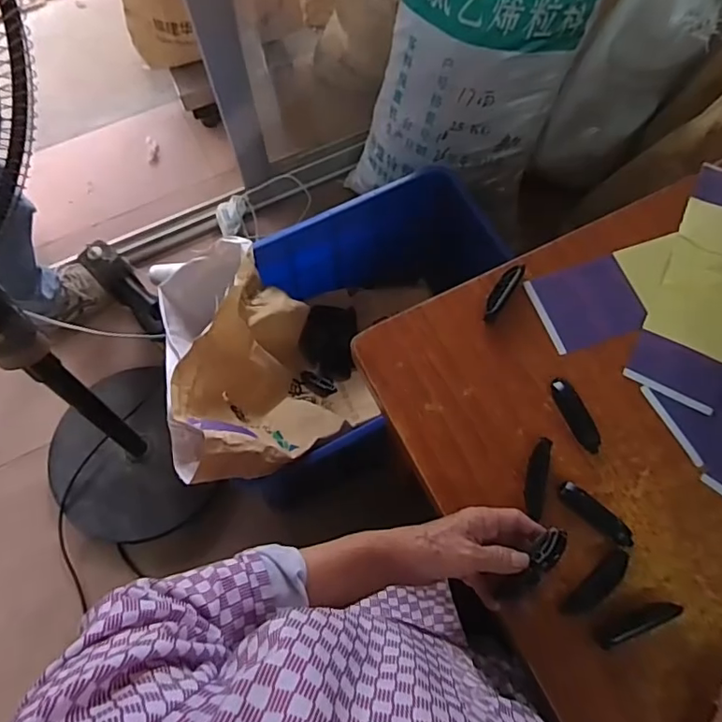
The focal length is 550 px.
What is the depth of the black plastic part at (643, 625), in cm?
49.1
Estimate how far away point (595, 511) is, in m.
0.519
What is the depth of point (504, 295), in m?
0.608
